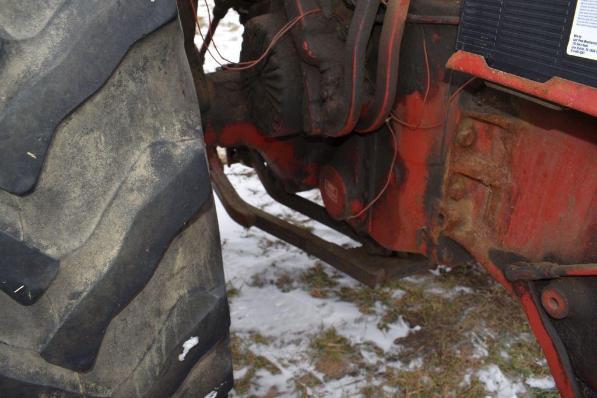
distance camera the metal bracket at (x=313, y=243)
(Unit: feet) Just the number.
7.8
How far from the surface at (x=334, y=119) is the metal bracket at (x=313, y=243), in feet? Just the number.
2.0
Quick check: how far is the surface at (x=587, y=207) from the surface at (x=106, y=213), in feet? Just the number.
2.7
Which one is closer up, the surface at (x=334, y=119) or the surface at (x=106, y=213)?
surface at (x=106, y=213)
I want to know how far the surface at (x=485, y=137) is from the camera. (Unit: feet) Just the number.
5.6
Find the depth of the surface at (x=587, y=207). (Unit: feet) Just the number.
5.0
